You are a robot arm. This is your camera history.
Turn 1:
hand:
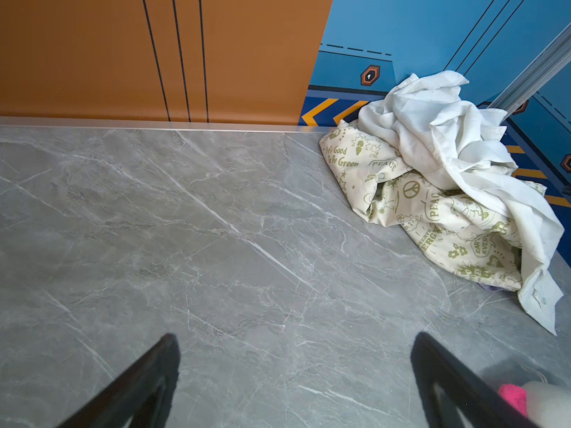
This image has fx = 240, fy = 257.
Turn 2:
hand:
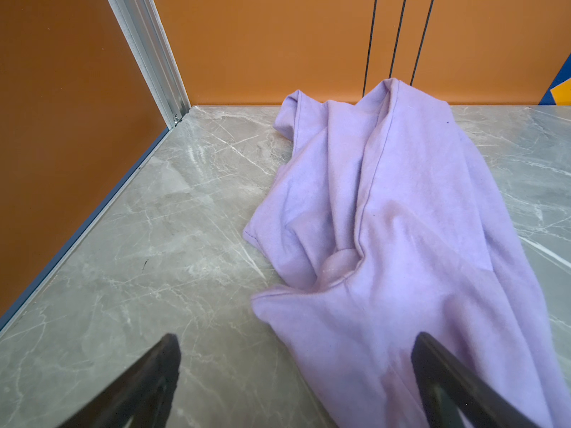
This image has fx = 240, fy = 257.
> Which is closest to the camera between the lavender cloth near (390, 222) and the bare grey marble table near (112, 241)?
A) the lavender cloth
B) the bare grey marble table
A)
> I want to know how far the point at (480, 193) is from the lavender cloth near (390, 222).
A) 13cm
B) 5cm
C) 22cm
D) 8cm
D)
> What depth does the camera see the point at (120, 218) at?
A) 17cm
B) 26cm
B)
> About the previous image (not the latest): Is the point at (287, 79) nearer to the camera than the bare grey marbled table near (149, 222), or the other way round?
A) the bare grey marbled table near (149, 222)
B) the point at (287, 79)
A)
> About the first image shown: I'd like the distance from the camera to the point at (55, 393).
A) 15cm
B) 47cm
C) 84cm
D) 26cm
D)
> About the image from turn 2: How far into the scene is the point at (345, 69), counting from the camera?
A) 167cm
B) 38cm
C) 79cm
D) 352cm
B)
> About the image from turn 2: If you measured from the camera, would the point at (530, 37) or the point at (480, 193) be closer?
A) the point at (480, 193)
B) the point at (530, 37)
A)
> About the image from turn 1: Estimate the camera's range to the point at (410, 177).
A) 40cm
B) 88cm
A)
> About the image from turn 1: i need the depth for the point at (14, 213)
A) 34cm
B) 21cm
A)
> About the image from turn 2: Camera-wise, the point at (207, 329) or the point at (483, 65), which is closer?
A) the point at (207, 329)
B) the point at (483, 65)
A)
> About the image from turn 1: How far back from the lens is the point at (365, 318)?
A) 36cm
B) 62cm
A)
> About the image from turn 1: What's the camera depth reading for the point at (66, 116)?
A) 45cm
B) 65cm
A)
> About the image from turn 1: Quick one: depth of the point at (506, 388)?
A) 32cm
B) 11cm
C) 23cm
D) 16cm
A)
